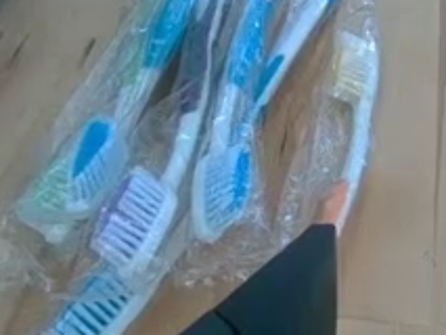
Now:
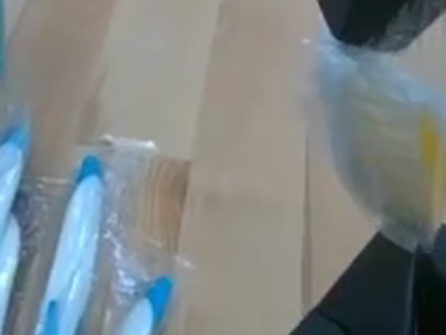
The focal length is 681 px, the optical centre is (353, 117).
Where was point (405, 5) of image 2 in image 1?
moved
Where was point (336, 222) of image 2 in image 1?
out of view
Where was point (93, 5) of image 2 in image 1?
out of view
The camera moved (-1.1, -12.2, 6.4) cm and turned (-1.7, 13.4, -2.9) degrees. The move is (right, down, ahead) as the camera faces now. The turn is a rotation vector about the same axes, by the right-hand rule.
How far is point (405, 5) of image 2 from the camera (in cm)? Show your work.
Same point in image 1: it moved, so can't triangulate
Estimated depth ≈ 8.0 cm
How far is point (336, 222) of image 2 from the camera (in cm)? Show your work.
Same point in image 1: out of view, so can't triangulate
Estimated depth ≈ 25.4 cm
